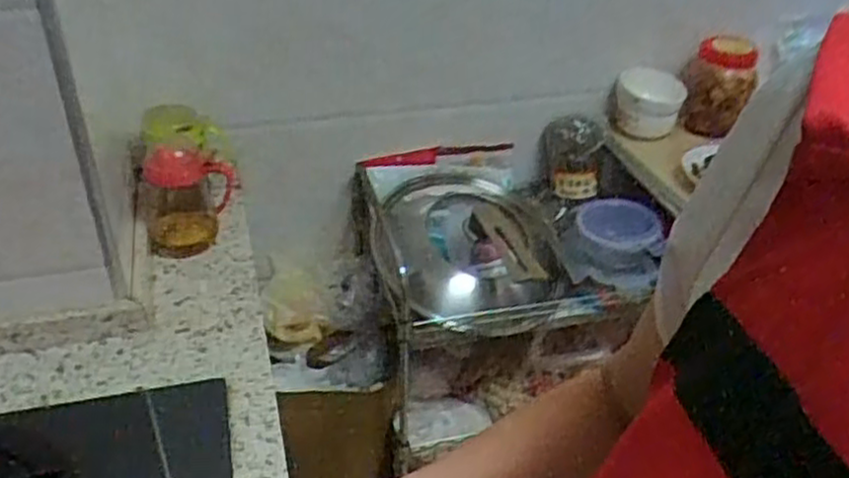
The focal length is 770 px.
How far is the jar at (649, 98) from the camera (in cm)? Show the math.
Edge pixels: (614, 95), (687, 95)
Actual size ≈ 12.6 cm
Apparent size = 687 - 614 = 73 px
Distance from the camera = focal length × actual size / apparent size = 770 × 12.6 / 73 = 132.9 cm
